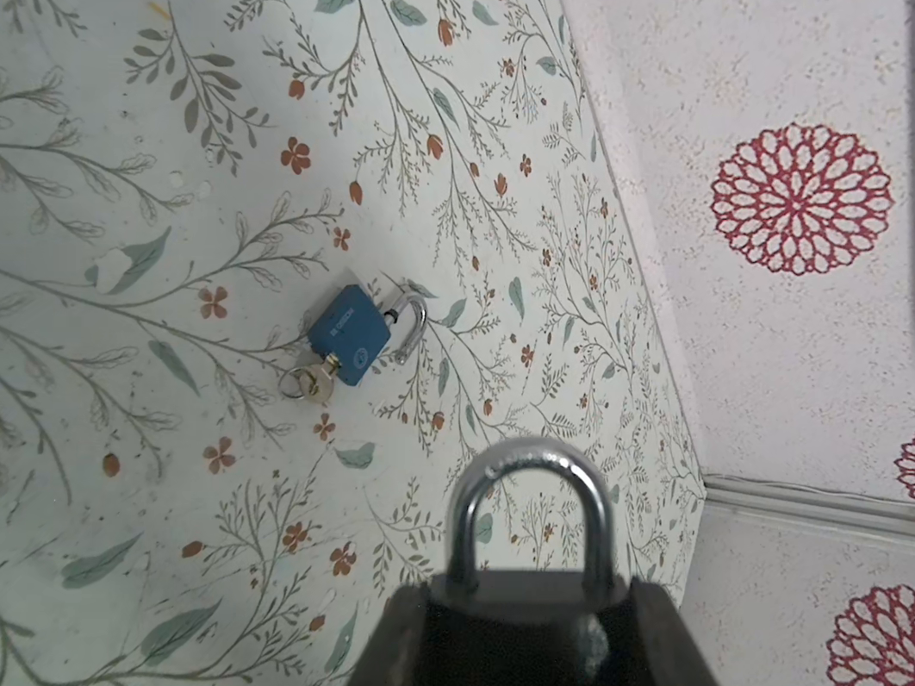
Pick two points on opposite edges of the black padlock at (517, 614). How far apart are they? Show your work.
Physical size ≈ 3.0 cm
Edge pixels: (427, 613), (630, 617)
Apparent size = √((630 − 427)² + (617 − 613)²) = 203 px
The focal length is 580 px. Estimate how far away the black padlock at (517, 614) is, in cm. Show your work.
Depth = focal length × physical size ÷ apparent size = 580 × 3.0 ÷ 203 = 8.6 cm
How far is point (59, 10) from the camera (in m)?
0.208
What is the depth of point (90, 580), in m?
0.213
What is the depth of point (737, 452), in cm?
86.1
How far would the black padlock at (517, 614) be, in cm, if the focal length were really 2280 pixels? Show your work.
Depth = focal length × physical size ÷ apparent size = 2280 × 3.0 ÷ 203 = 33.7 cm
